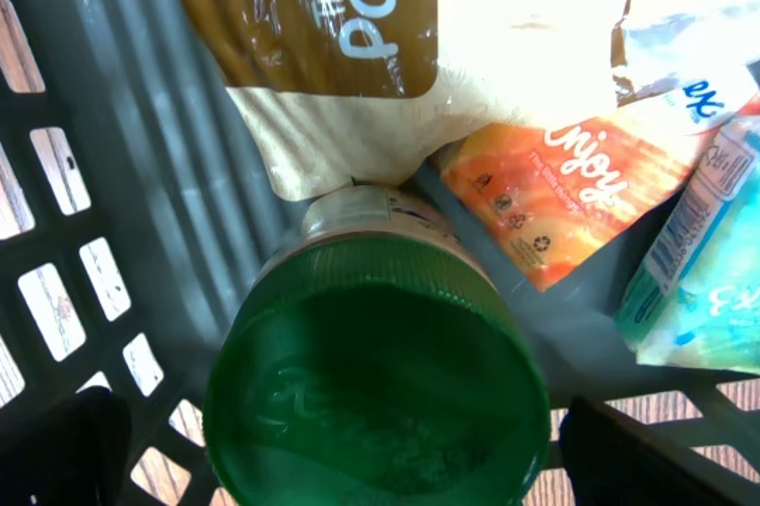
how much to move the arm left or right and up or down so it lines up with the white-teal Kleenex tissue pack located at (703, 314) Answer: Right by 0.103 meters / up by 0.001 meters
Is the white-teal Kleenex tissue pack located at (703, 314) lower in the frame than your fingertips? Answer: No
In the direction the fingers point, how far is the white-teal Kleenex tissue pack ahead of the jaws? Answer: 0.037 meters
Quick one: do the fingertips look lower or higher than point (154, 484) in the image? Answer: Higher
